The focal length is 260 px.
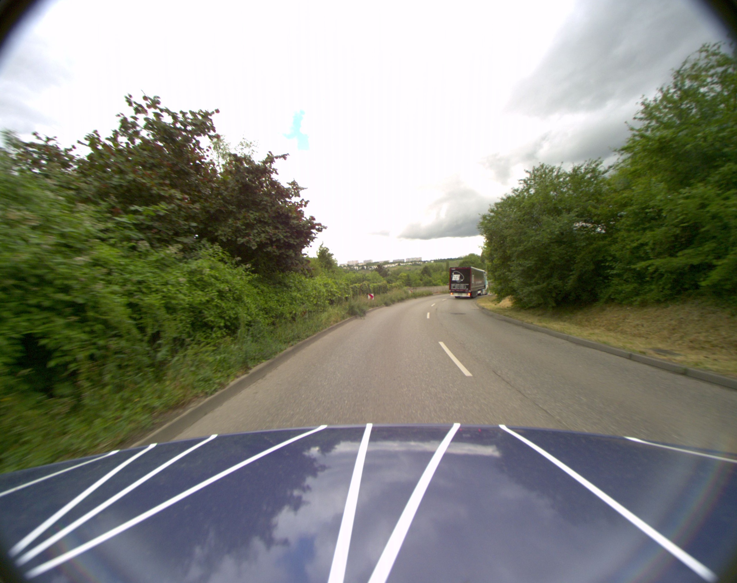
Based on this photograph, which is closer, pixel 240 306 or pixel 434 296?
pixel 240 306

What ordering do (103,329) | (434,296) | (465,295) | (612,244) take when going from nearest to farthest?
(103,329), (612,244), (465,295), (434,296)

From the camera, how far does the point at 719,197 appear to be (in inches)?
218

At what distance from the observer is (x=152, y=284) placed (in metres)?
4.09

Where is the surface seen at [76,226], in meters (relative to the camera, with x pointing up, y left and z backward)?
(0.94, 4.08, -3.60)

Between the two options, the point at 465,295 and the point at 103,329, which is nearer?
the point at 103,329

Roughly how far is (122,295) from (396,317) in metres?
12.4

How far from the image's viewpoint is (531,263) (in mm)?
10113

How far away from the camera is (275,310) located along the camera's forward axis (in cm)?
759

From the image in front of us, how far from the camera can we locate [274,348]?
568 cm

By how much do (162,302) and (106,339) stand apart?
133cm

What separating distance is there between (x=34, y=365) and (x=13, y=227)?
1.68 m

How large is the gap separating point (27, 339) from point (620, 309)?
42.8ft

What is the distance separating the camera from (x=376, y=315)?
15.9 meters

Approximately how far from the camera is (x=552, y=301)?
11.9 m

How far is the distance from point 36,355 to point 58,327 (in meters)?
0.49

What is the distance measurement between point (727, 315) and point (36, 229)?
1224 centimetres

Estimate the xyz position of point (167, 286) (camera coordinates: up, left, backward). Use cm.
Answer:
(12, 324, -414)

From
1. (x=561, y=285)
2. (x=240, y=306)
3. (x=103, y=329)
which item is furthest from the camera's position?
(x=561, y=285)

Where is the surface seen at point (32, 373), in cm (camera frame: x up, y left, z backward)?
(-83, 354, -271)

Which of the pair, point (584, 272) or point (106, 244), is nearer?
point (106, 244)

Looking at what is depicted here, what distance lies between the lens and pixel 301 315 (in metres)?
9.29

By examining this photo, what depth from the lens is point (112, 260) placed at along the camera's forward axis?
3.85 meters
